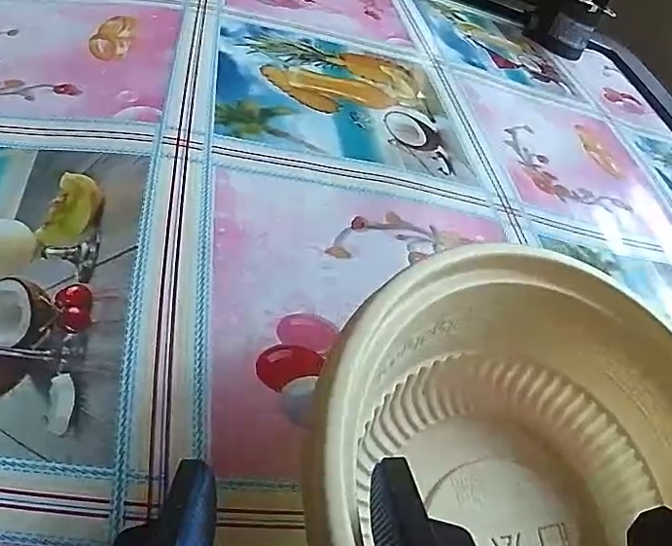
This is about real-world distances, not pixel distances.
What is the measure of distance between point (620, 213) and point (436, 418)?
0.703 ft

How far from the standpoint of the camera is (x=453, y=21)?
0.44 m

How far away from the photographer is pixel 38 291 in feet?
0.53

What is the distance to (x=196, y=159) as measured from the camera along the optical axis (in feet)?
0.72

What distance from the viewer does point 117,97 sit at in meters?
0.23

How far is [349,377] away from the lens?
0.12 meters

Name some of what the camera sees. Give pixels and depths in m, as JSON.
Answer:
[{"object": "cream plastic bowl", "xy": [564, 422], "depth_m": 0.173}, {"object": "patterned table", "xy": [29, 72], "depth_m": 0.233}]

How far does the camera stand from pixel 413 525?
0.09 meters

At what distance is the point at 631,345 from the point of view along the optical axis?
0.556ft

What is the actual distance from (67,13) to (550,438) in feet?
1.00

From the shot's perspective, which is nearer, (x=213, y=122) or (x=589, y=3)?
(x=213, y=122)

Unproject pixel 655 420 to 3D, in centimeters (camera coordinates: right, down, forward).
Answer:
(10.2, 4.4, 16.6)

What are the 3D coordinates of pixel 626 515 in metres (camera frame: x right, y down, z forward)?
(0.092, 0.072, 0.159)

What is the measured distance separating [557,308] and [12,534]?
15.8cm

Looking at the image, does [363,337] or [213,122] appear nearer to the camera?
[363,337]

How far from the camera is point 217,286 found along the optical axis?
0.18m

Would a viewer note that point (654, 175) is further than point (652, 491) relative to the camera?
Yes
